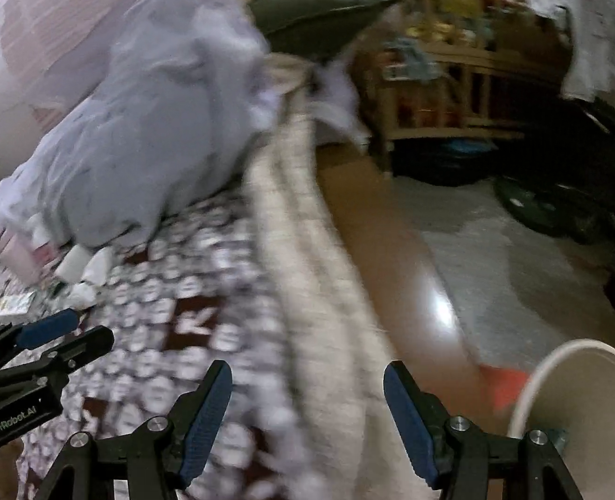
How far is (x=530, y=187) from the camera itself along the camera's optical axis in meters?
0.872

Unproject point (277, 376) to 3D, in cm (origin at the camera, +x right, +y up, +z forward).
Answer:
(-1.5, -6.4, 13.6)

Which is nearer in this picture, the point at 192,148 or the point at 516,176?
the point at 192,148

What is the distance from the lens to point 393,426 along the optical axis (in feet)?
0.369

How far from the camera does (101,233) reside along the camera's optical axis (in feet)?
1.094

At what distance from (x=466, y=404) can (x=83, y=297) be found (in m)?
0.386

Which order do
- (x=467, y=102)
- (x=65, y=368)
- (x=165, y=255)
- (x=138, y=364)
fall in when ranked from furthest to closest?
(x=467, y=102) > (x=165, y=255) > (x=138, y=364) > (x=65, y=368)

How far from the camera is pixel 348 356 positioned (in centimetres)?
14.0

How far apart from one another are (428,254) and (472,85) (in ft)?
2.940

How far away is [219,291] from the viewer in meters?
0.246

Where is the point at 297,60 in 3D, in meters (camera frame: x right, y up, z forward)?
(-0.012, 0.248, 0.315)

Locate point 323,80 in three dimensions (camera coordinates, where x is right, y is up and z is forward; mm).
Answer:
(21, 226, 333)

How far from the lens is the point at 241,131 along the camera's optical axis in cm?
24.5

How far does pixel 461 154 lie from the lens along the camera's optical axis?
2.897 ft

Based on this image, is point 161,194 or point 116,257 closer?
point 161,194

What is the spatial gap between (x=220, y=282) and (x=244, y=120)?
0.483ft

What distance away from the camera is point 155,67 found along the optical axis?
21.6 cm

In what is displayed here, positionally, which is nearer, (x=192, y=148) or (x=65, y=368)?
(x=65, y=368)

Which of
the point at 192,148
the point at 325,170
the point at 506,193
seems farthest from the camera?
the point at 506,193

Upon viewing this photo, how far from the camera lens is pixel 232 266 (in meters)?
0.230

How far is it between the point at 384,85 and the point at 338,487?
0.921 m

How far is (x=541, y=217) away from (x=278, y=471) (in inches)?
43.00

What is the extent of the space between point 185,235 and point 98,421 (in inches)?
8.52
